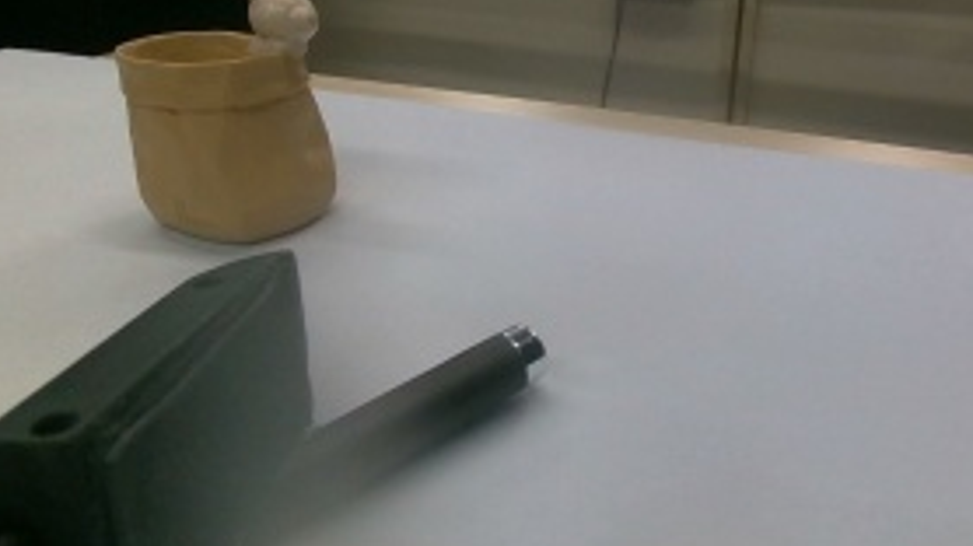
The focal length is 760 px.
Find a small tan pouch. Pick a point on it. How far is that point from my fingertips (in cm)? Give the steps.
Where the fingertips would meet: at (657, 270), depth ≈ 11.2 cm
Small tan pouch: at (236, 162), depth ≈ 31.1 cm
Forward = object depth - fingertip depth = 31.1 - 11.2 = 19.9 cm
Right of the fingertips ≈ -15.7 cm
Down from the fingertips ≈ -3.2 cm
Total distance = √(forward² + right² + down²) = √(19.9² + (-15.7)² + (-3.2)²) = 25.5 cm
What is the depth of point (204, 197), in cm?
31.3
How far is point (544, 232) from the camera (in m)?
0.344
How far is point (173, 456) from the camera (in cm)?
6.3
